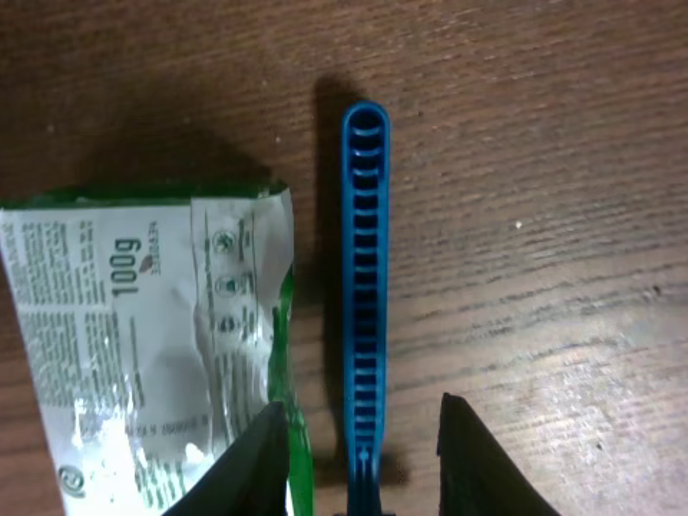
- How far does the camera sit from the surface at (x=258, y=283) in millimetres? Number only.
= 91
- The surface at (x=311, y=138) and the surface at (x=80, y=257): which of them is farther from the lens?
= surface at (x=311, y=138)
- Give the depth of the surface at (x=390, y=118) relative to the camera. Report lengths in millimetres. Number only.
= 111
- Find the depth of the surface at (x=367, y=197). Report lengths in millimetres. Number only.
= 109
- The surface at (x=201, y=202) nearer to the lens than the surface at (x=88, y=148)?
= Yes
